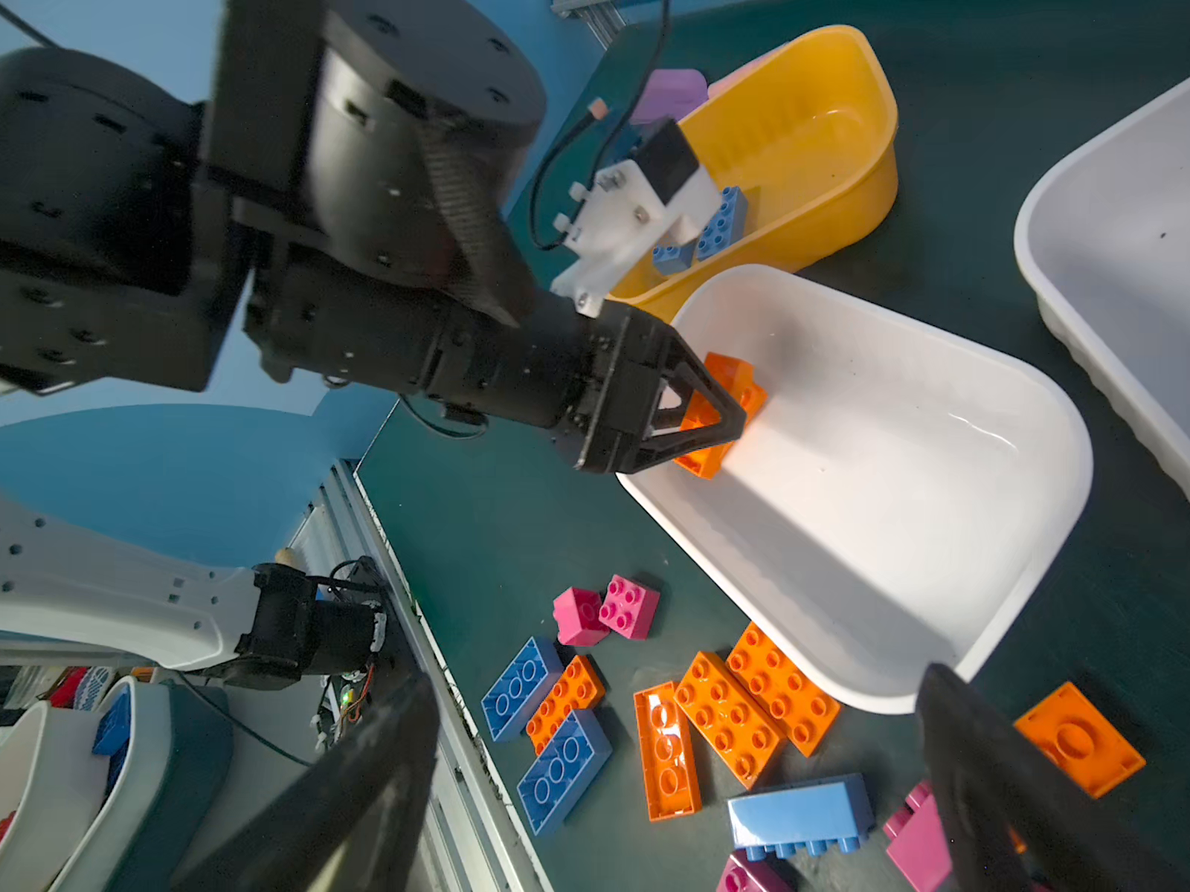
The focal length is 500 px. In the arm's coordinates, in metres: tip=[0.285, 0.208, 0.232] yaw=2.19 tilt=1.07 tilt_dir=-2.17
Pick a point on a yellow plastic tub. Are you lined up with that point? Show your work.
Yellow plastic tub: at (821, 154)
Where the gripper would land if lowered straight down: (862, 698)
Offset right in the image: about 0.026 m, ignoring height (the point only appears left of the landing spot because of the viewpoint)
Offset up in the image: about 0.374 m
Image right, in the arm's axes = (cos(yaw), sin(yaw)) = (cos(2.19), sin(2.19)) = (-0.580, 0.814)
Image up, in the arm's axes = (-sin(yaw), cos(yaw)) = (-0.814, -0.580)
Move = offset right * image right + offset up * image up = 0.026 * (-0.580, 0.814) + 0.374 * (-0.814, -0.580) = (-0.320, -0.196) m
Goal = tip + move = (0.285, 0.208) + (-0.320, -0.196) = (-0.035, 0.012) m
Length of the move = sqrt((-0.320)^2 + (-0.196)^2) = 0.375 m
Lined up (within 0.02 m)? 0.375 >= 0.02, so no
